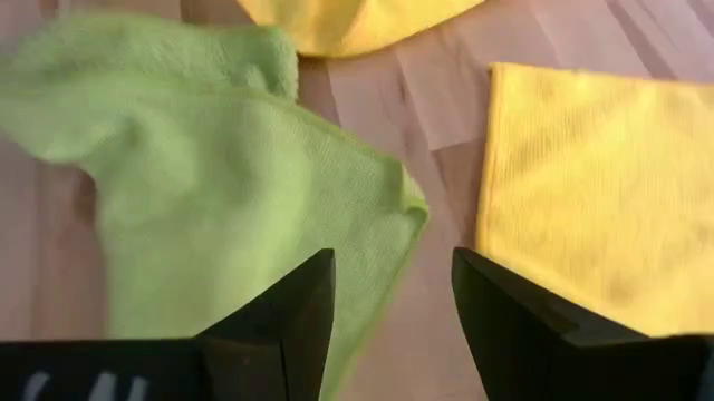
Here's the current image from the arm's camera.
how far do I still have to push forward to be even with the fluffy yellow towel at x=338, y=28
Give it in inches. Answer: 5.9 inches
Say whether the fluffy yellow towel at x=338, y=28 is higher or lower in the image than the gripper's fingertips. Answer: Higher
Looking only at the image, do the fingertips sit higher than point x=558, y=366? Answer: Yes
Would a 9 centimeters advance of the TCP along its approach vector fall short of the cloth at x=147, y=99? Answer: Yes
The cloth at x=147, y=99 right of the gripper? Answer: No
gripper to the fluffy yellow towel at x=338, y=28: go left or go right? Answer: Left
